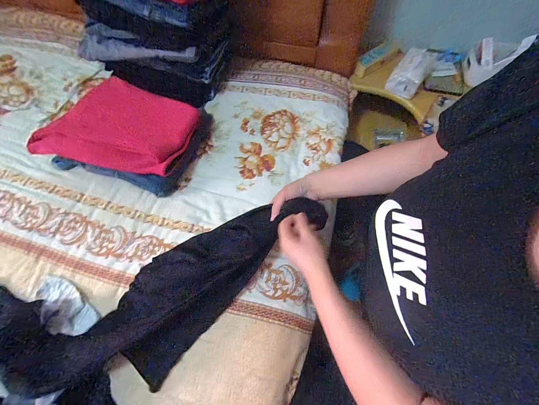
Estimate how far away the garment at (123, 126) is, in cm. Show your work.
Edge pixels: (35, 130), (177, 158)
Actual size ~ 36.0 cm
Size in the image = sqrt((177 - 35)**2 + (158 - 130)**2) = 145 px
Focal length ~ 240 px
Distance from the camera = focal length * actual size / size in the image = 240 * 36.0 / 145 = 59.6 cm
